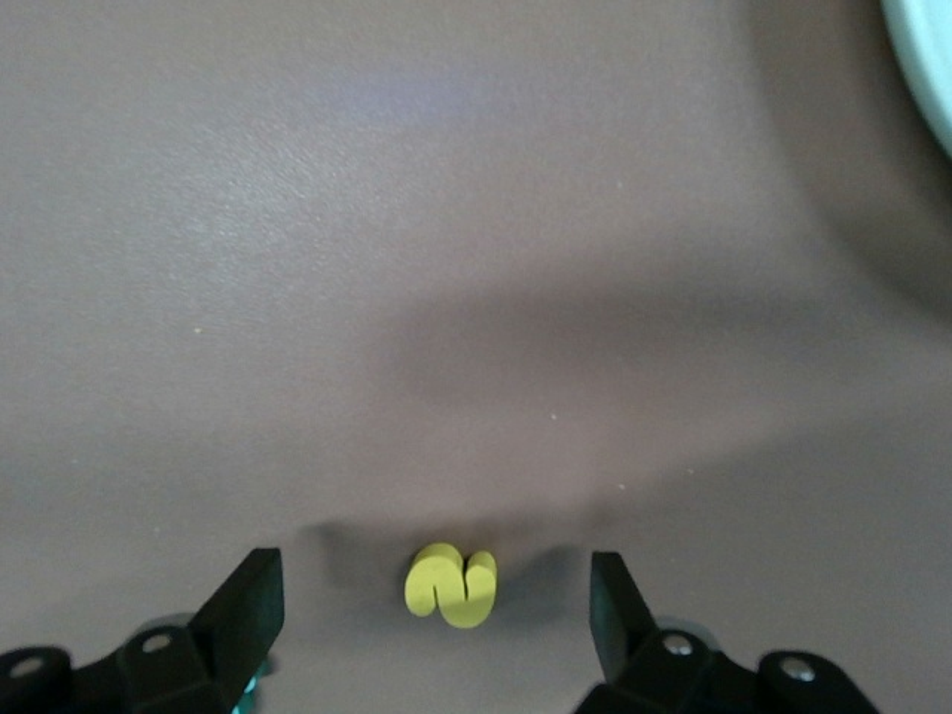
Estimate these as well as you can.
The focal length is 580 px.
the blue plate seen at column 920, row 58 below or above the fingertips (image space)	Above
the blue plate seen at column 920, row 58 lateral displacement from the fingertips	Right by 9.6 cm
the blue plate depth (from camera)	11.1 cm
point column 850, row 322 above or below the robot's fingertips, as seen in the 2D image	Above
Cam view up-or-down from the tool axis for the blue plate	Up
